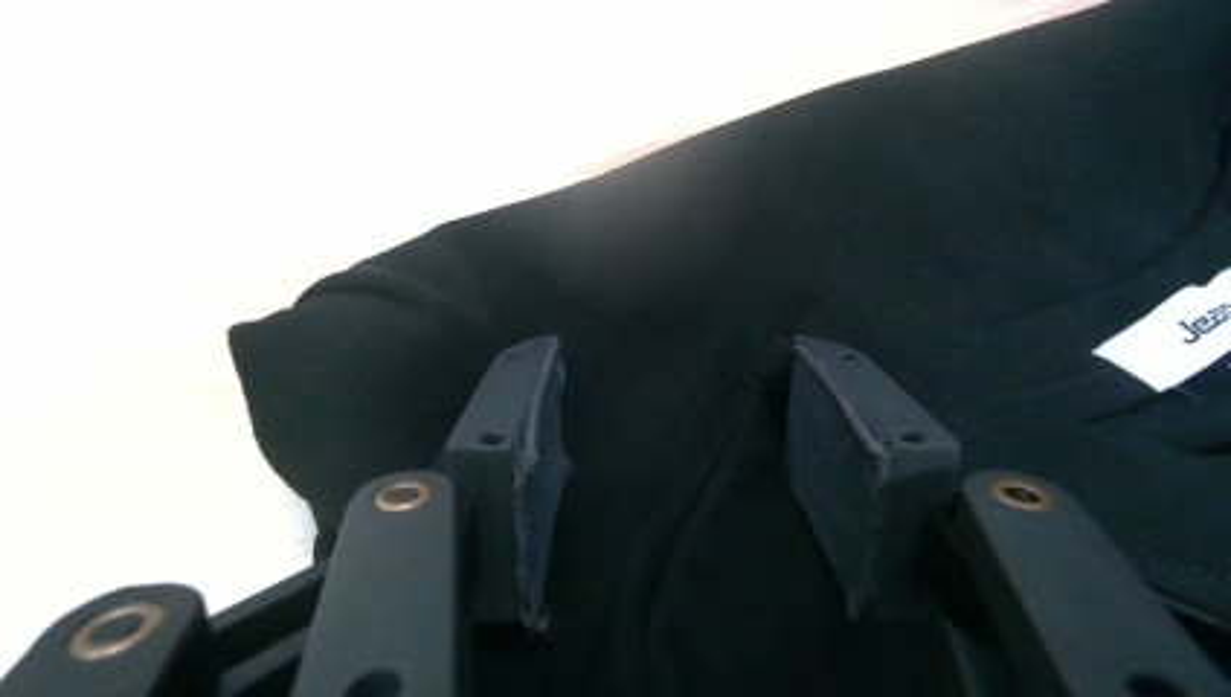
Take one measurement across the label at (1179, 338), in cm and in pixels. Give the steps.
True span ≈ 2.0 cm
Opposite edges: (1157, 305), (1201, 370)
Span in the image = √((1201 - 1157)² + (370 - 305)²) = 78 px
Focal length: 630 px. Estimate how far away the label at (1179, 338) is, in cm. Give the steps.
Depth = focal length · true span / span in the image = 630 · 2.0 / 78 = 16.2 cm
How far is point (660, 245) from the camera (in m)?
0.137
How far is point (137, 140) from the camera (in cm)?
14.4
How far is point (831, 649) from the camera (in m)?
0.090
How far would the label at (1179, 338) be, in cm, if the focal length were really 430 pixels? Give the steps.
Depth = focal length · true span / span in the image = 430 · 2.0 / 78 = 11.0 cm
